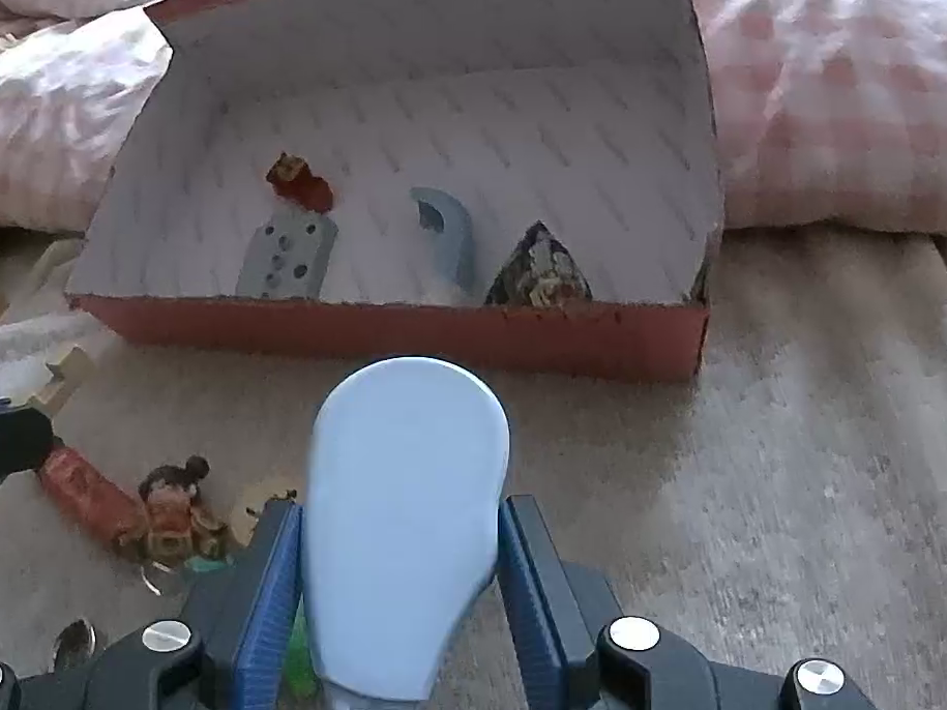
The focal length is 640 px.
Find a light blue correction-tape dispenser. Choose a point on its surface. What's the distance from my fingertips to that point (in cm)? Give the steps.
Where the fingertips would meet: pixel (408, 528), depth ≈ 12.9 cm
Light blue correction-tape dispenser: pixel (406, 476), depth ≈ 11.9 cm
Forward = object depth − fingertip depth = 11.9 − 12.9 = -1.0 cm
Right of the fingertips ≈ -0.1 cm
Down from the fingertips ≈ -1.3 cm
Total distance = √(forward² + right² + down²) = √((-1.0)² + (-0.1)² + (-1.3)²) = 1.6 cm
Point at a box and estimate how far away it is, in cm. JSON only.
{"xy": [521, 64], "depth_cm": 29.8}
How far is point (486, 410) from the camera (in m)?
0.128
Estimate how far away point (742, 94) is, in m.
0.245
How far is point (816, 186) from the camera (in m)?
0.225
